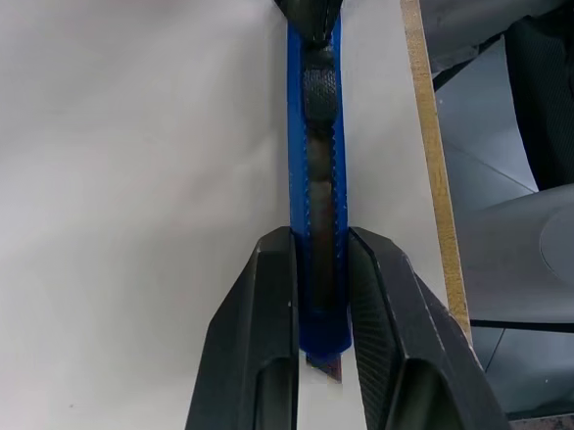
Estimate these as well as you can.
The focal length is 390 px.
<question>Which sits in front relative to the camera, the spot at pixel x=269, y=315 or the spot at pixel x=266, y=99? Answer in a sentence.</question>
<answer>I'd say the spot at pixel x=269, y=315.</answer>
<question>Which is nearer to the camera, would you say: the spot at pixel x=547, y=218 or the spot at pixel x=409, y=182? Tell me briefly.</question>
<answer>Looks like the spot at pixel x=409, y=182.</answer>
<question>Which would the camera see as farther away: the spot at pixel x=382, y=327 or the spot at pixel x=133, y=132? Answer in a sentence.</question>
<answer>The spot at pixel x=133, y=132 is farther.</answer>
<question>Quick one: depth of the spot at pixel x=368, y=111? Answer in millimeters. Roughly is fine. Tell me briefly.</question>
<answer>115 mm.</answer>
